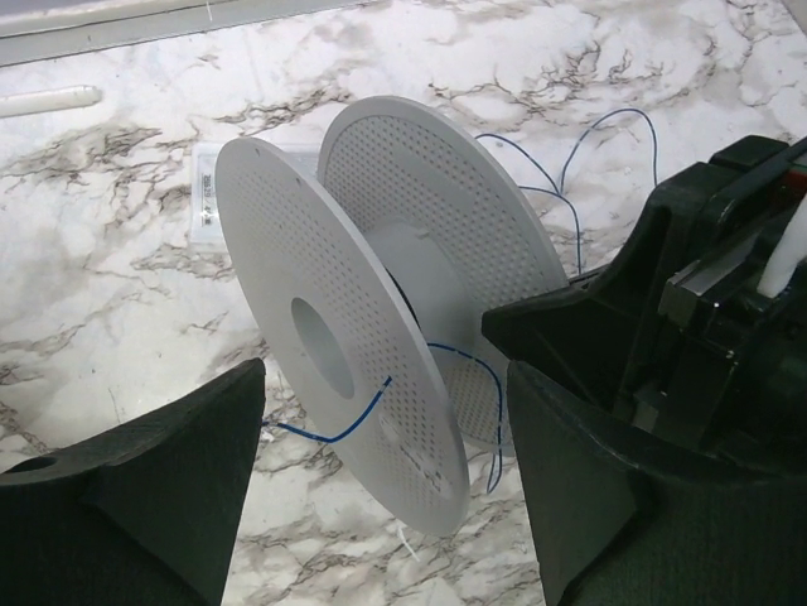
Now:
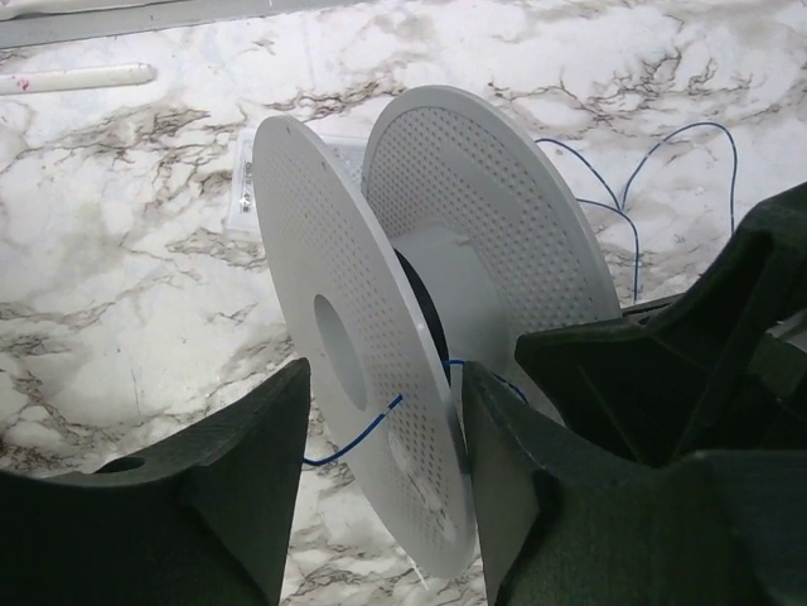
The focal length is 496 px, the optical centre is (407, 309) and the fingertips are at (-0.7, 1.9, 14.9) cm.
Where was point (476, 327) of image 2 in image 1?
[442, 311]
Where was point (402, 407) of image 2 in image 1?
[392, 387]
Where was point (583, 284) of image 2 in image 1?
[533, 261]
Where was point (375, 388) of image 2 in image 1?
[363, 375]
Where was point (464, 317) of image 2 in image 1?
[431, 302]
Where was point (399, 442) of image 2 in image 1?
[390, 420]
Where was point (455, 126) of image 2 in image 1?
[405, 132]
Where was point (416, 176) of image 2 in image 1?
[372, 178]
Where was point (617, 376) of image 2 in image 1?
[568, 337]
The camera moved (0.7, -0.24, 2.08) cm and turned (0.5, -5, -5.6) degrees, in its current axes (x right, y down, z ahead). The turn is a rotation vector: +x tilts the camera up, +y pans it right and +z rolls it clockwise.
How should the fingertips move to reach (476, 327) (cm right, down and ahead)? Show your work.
Same point in image 1: (442, 311)
Lens distortion: small
Without the rotation = (442, 311) rotated by (-0.5, 5, 5.6) degrees = (485, 321)
Parallax in x = 485 − 476 = 9 px, too small to triangulate
Depth ≈ 19.6 cm
Right of the camera = (x − centre x) × depth ÷ focal length = (476 − 407) × 19.6 ÷ 496 = 2.7 cm
Down from the camera = (y − centre y) × depth ÷ focal length = (327 − 309) × 19.6 ÷ 496 = 0.7 cm
Offset = (right, down, depth) − fingertips = (2.7, 0.7, 19.6) − (-0.7, 1.9, 14.9) = (3.4, -1.2, 4.7) cm
Would closing now pinch that exact spot? no
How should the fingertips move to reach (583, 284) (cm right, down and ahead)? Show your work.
Same point in image 1: (533, 261)
Lens distortion: small
Without the rotation = (533, 261) rotated by (-0.5, 5, 5.6) degrees = (584, 279)
Parallax in y = 279 − 284 = -5 px, too small to triangulate
Depth ≈ 15.8 cm
Right of the camera = (x − centre x) × depth ÷ focal length = (583 − 407) × 15.8 ÷ 496 = 5.6 cm
Down from the camera = (y − centre y) × depth ÷ focal length = (284 − 309) × 15.8 ÷ 496 = -0.8 cm
Offset = (right, down, depth) − fingertips = (5.6, -0.8, 15.8) − (-0.7, 1.9, 14.9) = (6.3, -2.7, 0.9) cm
Would closing now pinch that exact spot? no
